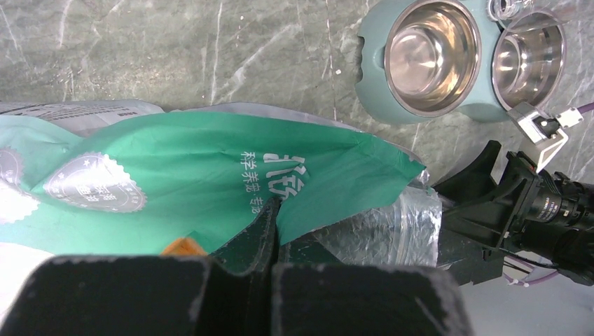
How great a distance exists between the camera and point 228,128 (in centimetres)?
17.0

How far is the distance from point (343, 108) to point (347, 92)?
0.020 meters

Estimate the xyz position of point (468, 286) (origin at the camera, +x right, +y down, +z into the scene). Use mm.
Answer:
(302, 205, 526)

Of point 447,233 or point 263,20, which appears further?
point 447,233

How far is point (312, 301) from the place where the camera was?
3.1 cm

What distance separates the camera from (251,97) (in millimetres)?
350

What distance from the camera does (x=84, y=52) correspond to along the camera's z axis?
293mm

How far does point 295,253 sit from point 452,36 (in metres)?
0.394

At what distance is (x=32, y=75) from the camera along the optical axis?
0.284 meters

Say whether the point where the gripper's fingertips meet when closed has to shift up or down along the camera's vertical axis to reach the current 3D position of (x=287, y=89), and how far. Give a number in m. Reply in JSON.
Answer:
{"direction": "up", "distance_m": 0.113}

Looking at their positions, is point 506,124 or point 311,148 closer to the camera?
point 311,148

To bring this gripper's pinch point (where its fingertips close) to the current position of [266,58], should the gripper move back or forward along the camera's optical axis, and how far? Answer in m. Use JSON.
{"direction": "forward", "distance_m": 0.195}

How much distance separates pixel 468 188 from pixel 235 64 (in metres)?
0.350

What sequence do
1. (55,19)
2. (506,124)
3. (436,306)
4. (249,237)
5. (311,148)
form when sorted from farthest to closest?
(506,124) → (55,19) → (311,148) → (249,237) → (436,306)

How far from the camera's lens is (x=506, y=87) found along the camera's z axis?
436mm

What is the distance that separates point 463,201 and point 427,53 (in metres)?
0.209

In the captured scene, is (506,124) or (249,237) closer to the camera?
(249,237)

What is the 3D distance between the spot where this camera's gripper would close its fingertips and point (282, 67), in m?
0.245

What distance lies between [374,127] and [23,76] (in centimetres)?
38.5

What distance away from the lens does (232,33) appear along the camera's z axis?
0.328 m

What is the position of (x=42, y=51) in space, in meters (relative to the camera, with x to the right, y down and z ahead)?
(-0.240, -0.112, 0.283)

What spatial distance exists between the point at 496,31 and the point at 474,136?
154 millimetres

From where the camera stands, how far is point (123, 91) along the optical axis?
310 mm

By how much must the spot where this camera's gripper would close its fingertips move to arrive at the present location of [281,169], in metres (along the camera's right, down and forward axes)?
(-0.002, -0.018, 0.012)

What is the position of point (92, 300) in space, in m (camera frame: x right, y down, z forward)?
(-0.021, 0.014, 0.031)

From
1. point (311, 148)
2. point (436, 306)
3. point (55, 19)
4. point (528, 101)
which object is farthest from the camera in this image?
point (528, 101)

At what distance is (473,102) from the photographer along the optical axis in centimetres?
38.1
